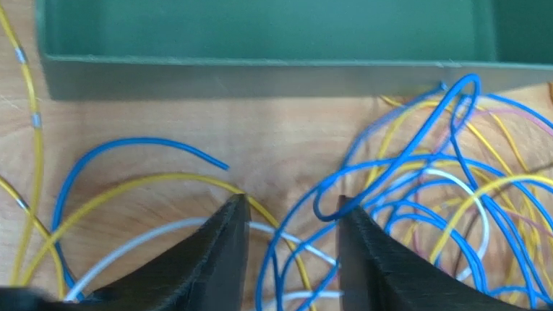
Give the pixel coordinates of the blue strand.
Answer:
(150,141)

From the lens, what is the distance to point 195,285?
80 mm

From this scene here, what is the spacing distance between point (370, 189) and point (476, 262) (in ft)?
0.181

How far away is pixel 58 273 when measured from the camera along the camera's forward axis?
0.141m

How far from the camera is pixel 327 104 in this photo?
0.185 metres

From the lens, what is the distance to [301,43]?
0.181 meters

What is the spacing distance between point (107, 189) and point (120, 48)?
1.80 inches

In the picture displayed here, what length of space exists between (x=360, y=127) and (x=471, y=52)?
0.244ft

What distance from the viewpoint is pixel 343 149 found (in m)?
0.187

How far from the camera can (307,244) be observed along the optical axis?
170 millimetres

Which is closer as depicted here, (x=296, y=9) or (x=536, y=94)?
(x=296, y=9)

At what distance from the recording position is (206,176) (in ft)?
0.528

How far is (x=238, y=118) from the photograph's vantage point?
169 millimetres

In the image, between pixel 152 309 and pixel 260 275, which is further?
pixel 260 275

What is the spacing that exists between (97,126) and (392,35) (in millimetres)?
125

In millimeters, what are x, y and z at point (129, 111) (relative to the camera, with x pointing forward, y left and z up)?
(154, 47, 14)

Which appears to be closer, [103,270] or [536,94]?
[103,270]

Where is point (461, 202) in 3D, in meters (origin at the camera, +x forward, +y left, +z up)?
(0.210, -0.084, -0.021)
